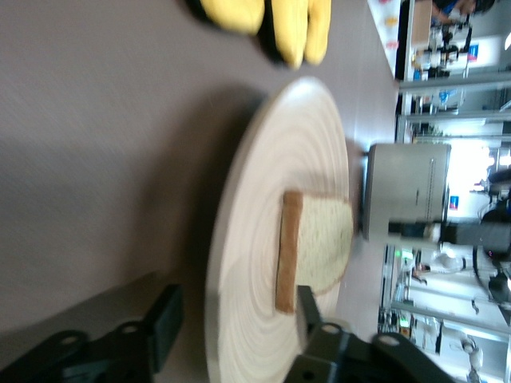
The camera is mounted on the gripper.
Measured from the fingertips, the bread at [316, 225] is 17.6 cm away.
